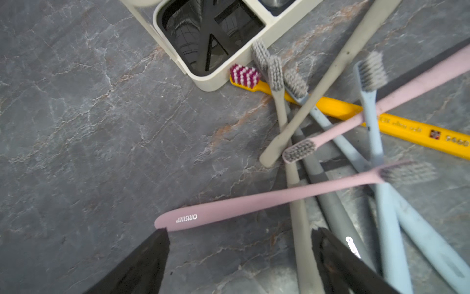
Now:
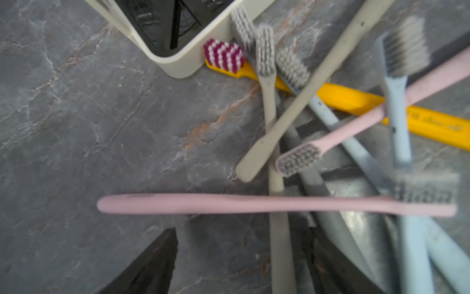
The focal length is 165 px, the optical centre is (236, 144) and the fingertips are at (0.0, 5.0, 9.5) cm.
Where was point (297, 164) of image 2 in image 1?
[298, 153]
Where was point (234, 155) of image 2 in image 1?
[250, 150]
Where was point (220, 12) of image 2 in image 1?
[245, 44]
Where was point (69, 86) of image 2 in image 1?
[122, 96]
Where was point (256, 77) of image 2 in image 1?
[269, 92]
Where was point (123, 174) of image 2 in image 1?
[162, 164]
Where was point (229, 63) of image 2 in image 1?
[248, 81]
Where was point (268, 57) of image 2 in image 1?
[279, 77]
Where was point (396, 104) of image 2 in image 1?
[369, 110]
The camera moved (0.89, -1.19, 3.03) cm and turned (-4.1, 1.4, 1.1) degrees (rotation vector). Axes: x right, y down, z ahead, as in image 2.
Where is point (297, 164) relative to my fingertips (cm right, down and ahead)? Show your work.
In image 1: (298, 153)
Lens distortion: small
Without the rotation = (298, 153) rotated by (4.1, -1.4, -1.1) degrees = (293, 140)
Disparity in y = 140 - 164 = -24 px
Pixels from centre = 140 - 144 = -4 px
Depth = (focal length × move down - pixels from centre × move ahead) / disparity = (165 × (-1.19) - (-4) × 3.03) / (-24) = (-196.35 - (-12.12)) / (-24) = -184.23 / (-24) = 7.7 cm
Right of the camera = (x - centre x) × depth / focal length = (297 - 236) × 7.7 / 165 = 2.8 cm
Down from the camera = (y - centre y) × depth / focal length = (164 - 144) × 7.7 / 165 = 0.9 cm
From the fingertips = (right, down, depth) - fingertips = (2.8, 0.9, 7.7) - (0.0, 5.0, 9.5) = (2.8, -4.1, -1.8) cm
Would closing now pinch that exact spot? no
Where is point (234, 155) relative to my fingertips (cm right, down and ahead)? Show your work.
In image 1: (250, 150)
Lens distortion: small
Without the rotation = (250, 150) rotated by (4.1, -1.4, -1.1) degrees = (246, 138)
Disparity in y = 138 - 155 = -17 px
Pixels from centre = 138 - 144 = -6 px
Depth = (focal length × move down - pixels from centre × move ahead) / disparity = (165 × (-1.19) - (-6) × 3.03) / (-17) = (-196.35 - (-18.18)) / (-17) = -178.17 / (-17) = 10.5 cm
Right of the camera = (x - centre x) × depth / focal length = (234 - 236) × 10.5 / 165 = -0.1 cm
Down from the camera = (y - centre y) × depth / focal length = (155 - 144) × 10.5 / 165 = 0.7 cm
From the fingertips = (right, down, depth) - fingertips = (-0.1, 0.7, 10.5) - (0.0, 5.0, 9.5) = (-0.1, -4.3, 1.0) cm
Would closing now pinch that exact spot? no
